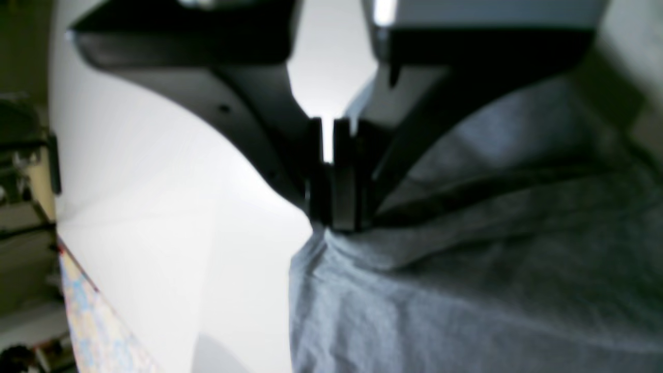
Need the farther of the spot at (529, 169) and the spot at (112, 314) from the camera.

the spot at (112, 314)

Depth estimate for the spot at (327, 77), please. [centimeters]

24.6 centimetres

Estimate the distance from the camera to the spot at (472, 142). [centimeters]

17.8 centimetres

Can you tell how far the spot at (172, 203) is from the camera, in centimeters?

42.8 centimetres

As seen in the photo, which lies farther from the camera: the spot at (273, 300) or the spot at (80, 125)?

the spot at (80, 125)

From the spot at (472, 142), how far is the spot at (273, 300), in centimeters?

29.0 centimetres

